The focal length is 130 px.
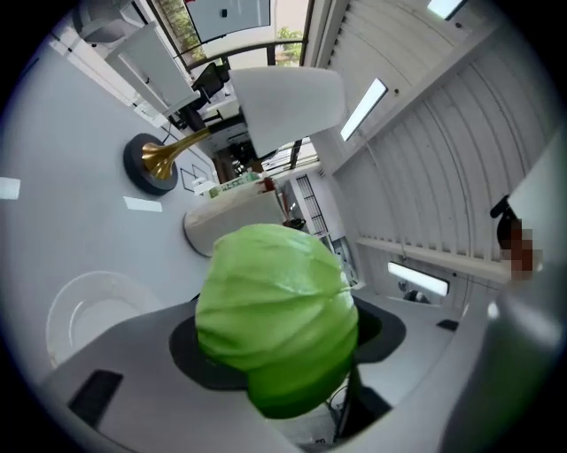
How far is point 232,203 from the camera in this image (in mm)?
253

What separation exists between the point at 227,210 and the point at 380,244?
3.029 metres

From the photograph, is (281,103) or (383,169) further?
(383,169)

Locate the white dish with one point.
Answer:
(89,310)

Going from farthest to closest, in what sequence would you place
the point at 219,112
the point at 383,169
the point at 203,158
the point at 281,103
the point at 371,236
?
1. the point at 371,236
2. the point at 383,169
3. the point at 219,112
4. the point at 203,158
5. the point at 281,103

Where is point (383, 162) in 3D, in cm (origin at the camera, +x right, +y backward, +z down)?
(157.9, -176.3, -103.8)

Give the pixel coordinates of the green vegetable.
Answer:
(277, 318)

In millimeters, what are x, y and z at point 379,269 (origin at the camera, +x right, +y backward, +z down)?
(2333, -2839, 1074)

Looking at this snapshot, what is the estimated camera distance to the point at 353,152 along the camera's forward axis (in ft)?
6.848

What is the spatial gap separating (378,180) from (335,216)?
9.987 ft

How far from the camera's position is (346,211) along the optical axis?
3.404 metres

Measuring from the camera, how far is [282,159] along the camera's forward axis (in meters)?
5.846

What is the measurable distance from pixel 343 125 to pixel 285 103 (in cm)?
303.2

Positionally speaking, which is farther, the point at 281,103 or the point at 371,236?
the point at 371,236

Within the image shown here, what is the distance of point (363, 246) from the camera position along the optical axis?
3.313 meters

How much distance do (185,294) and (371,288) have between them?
4.363m

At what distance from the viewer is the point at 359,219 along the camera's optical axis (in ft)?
10.331

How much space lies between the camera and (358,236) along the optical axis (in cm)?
334.9

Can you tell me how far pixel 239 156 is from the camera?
3399 millimetres
